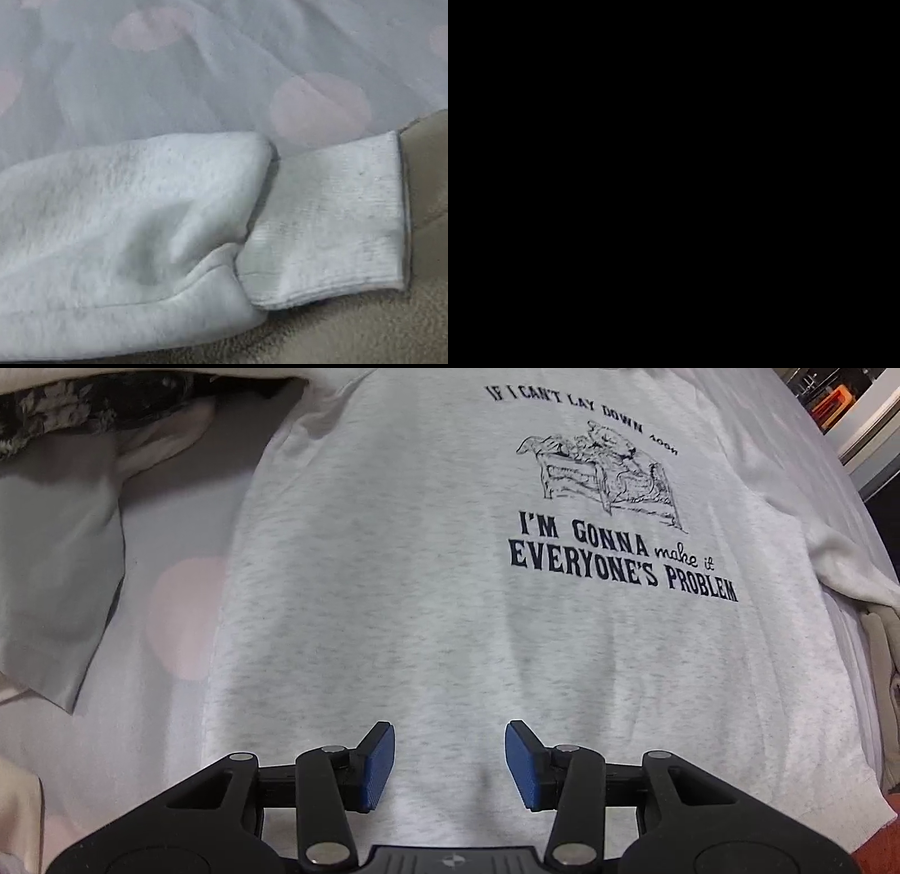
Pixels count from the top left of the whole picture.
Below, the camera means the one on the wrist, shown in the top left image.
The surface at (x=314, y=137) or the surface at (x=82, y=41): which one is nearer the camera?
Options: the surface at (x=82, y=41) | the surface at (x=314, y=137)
the surface at (x=314, y=137)
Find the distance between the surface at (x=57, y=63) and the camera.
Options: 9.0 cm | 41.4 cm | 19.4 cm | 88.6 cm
41.4 cm
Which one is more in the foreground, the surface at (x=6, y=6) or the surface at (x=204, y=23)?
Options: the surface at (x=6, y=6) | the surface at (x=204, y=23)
the surface at (x=204, y=23)
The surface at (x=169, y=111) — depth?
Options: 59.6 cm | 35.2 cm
35.2 cm
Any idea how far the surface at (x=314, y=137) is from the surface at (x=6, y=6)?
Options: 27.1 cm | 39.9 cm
39.9 cm
